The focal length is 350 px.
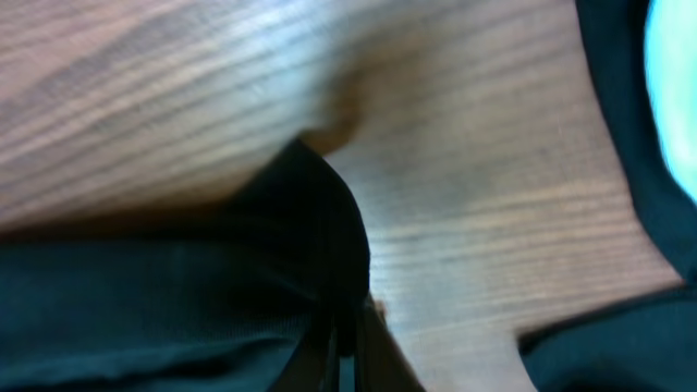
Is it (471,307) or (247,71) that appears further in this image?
(471,307)

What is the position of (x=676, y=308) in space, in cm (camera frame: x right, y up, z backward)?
(18.8, -6.5, -19.9)

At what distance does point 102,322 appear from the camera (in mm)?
205

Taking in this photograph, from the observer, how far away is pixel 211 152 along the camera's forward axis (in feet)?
0.57

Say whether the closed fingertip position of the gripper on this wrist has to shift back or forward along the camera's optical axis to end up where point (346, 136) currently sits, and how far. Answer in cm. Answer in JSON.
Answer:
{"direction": "forward", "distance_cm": 7.2}

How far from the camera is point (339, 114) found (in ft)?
0.53

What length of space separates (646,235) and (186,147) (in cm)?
24.1

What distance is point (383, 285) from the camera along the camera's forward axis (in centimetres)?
20.6

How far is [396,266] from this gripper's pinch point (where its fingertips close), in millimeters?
109

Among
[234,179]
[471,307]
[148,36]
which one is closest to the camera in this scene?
[148,36]

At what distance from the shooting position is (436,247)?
193mm

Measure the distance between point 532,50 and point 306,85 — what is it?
0.10m

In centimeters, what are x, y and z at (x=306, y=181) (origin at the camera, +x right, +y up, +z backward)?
(-1.9, 0.6, -17.2)

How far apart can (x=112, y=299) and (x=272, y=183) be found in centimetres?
11.8

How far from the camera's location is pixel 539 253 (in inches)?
7.54

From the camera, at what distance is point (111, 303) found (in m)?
0.20

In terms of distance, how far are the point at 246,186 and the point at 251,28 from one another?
0.244ft

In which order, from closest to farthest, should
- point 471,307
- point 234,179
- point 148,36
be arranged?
point 148,36
point 234,179
point 471,307

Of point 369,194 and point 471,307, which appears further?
point 471,307

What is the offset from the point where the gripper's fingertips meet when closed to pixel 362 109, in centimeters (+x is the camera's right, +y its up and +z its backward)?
(0.8, 7.4, -6.6)

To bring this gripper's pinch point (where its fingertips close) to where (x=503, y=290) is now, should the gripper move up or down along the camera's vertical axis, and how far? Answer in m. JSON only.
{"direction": "down", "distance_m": 0.021}

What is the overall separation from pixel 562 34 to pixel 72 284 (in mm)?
276

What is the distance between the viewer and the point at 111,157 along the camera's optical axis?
0.18m

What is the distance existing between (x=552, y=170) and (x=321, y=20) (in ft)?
0.42

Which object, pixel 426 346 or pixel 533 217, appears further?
pixel 426 346

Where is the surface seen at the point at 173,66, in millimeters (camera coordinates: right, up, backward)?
(-76, 57, -156)

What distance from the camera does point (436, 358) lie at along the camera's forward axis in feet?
0.76
